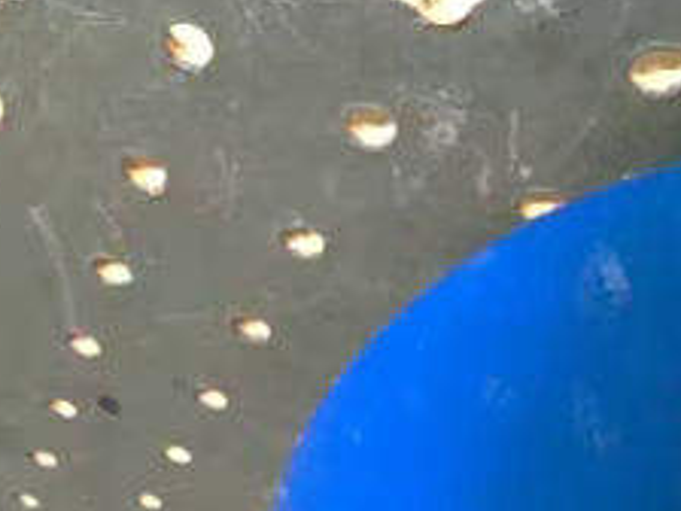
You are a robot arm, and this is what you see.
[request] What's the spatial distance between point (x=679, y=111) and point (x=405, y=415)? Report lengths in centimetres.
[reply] 3.4
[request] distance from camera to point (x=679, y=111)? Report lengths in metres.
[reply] 0.083
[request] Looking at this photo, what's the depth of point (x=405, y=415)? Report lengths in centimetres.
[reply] 7.3
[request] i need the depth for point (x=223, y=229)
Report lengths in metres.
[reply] 0.106
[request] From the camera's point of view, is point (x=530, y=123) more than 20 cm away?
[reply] no
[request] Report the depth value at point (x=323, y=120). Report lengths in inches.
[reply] 3.6
